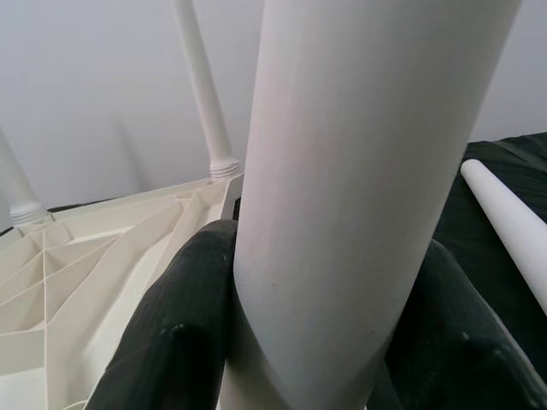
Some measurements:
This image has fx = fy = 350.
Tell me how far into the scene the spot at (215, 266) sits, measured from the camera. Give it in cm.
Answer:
6 cm.
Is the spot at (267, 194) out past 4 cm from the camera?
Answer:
Yep.
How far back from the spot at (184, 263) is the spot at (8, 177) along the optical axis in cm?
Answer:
36 cm.
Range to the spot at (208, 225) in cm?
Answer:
7 cm.
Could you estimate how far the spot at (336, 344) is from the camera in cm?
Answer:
6 cm.
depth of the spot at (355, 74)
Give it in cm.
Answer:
5 cm.
